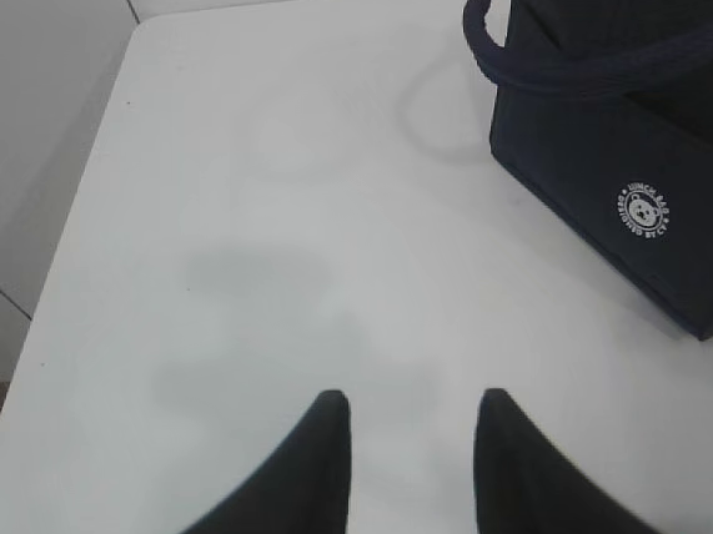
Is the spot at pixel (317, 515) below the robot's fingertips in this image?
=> yes
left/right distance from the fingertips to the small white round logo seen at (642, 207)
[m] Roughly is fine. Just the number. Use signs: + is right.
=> 0.13
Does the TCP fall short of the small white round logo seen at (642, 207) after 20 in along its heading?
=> no
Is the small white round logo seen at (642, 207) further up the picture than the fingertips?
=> yes
